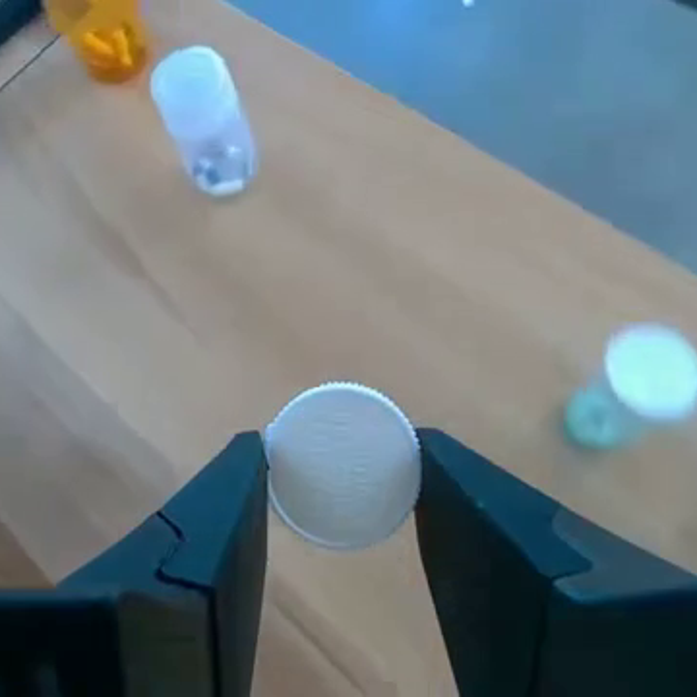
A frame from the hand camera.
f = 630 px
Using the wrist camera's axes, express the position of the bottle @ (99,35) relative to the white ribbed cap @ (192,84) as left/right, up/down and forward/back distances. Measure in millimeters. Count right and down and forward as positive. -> [-55, -50, +60]
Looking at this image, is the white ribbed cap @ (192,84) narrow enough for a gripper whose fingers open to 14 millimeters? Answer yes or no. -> No.
